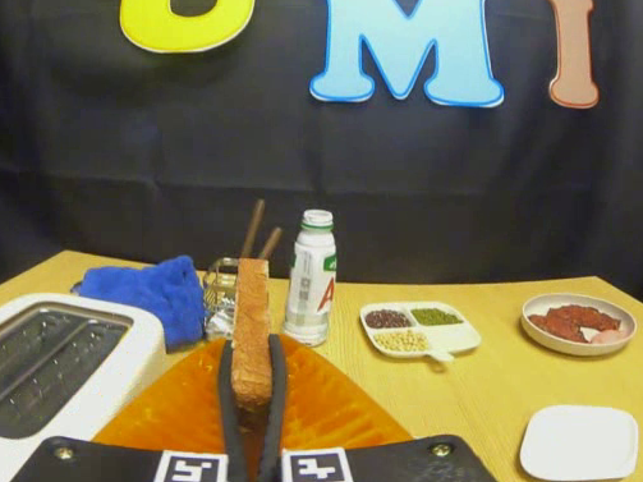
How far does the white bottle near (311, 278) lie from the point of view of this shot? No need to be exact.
About 0.51 m

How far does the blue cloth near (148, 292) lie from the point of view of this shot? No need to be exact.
About 0.50 m

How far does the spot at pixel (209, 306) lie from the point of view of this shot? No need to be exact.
About 0.53 m

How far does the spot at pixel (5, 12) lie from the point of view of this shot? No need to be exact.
About 0.59 m

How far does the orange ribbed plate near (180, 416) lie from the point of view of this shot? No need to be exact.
About 0.09 m

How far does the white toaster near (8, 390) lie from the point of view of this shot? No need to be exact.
About 0.16 m

